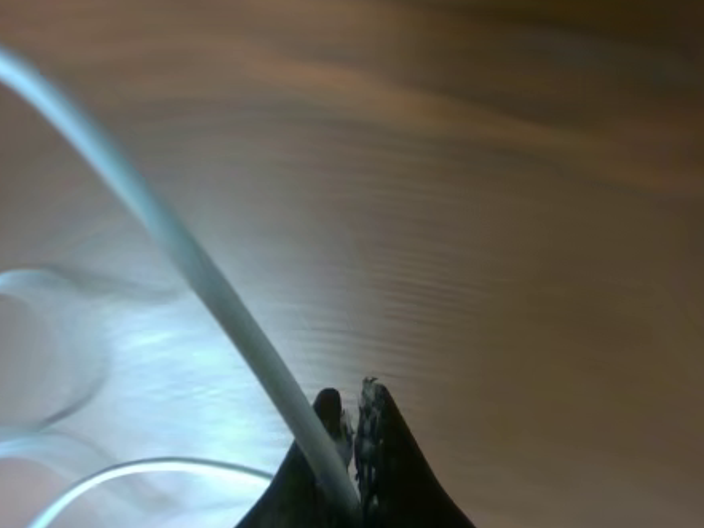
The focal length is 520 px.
So which is further, the spot at (x=580, y=106) or the spot at (x=23, y=516)? Answer: spot at (x=23, y=516)
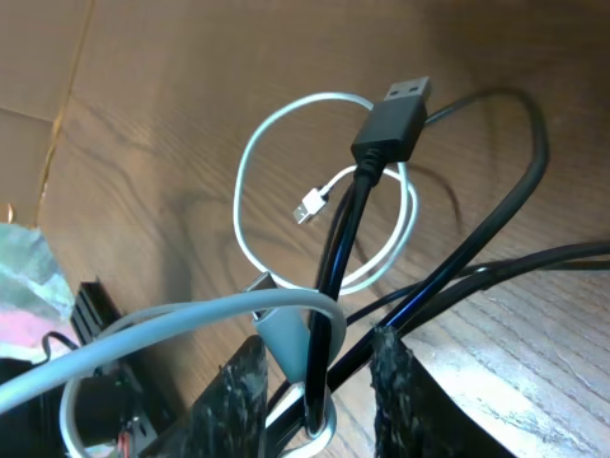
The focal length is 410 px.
So which is further, the spot at (x=484, y=103) or the spot at (x=252, y=117)? Answer: spot at (x=252, y=117)
